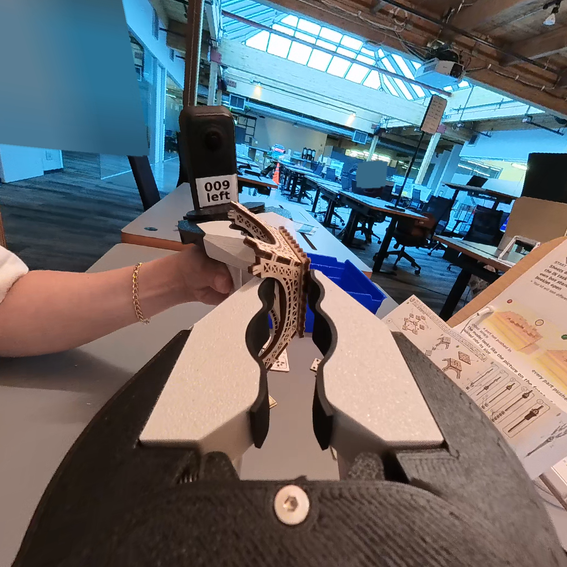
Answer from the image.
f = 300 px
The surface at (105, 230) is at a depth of 297.3 centimeters.
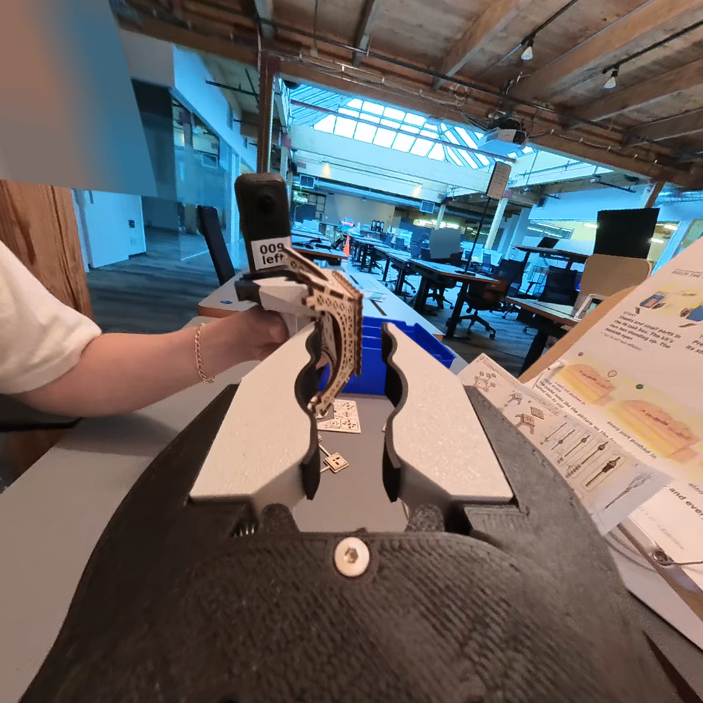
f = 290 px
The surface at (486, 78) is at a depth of 442.9 centimeters.
